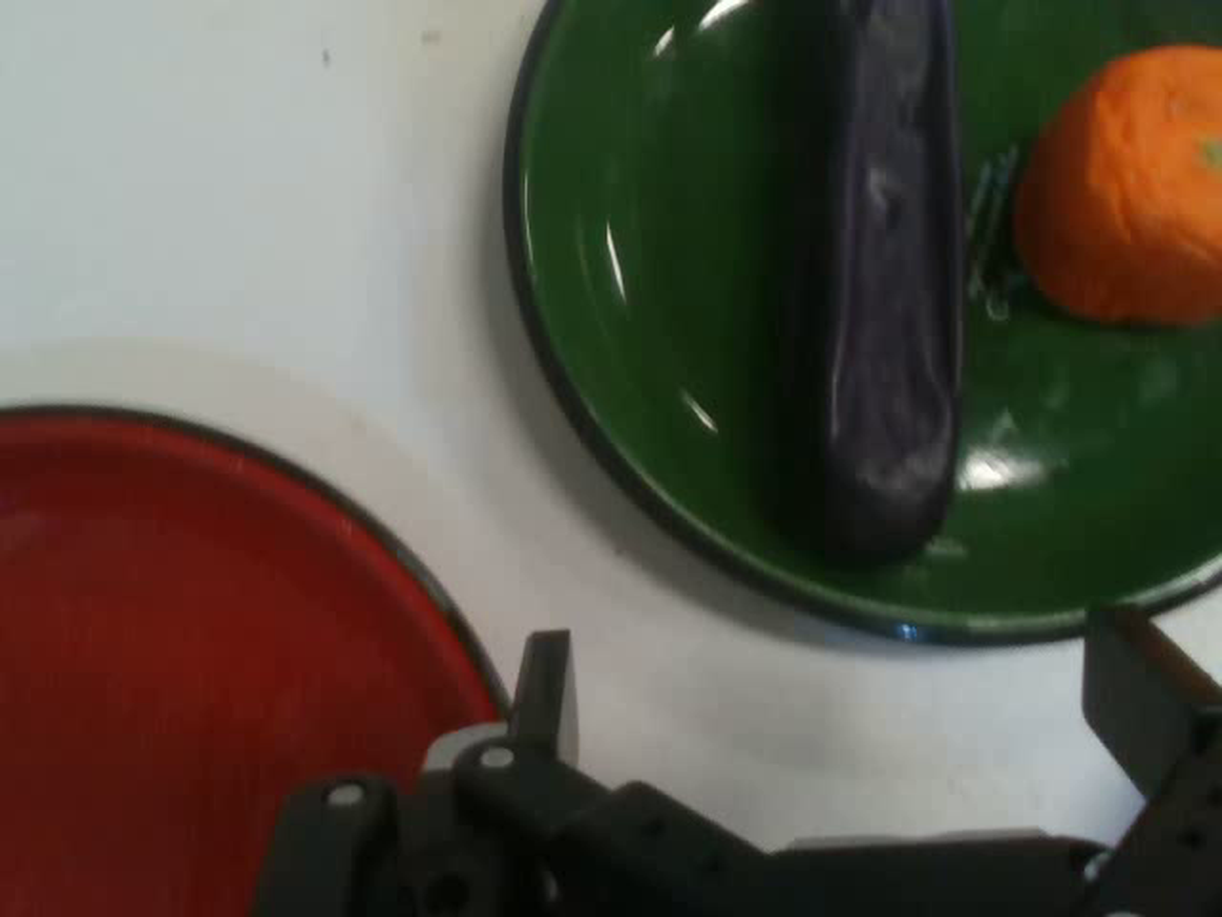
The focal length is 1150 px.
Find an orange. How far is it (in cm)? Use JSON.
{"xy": [1127, 182], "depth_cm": 26.3}
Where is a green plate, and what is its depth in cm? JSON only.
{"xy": [631, 287], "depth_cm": 30.1}
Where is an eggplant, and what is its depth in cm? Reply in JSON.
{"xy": [879, 287], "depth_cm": 26.7}
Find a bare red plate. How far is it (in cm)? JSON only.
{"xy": [193, 652], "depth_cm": 28.8}
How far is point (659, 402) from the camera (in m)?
0.292
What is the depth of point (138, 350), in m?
0.310
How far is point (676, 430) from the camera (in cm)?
29.0
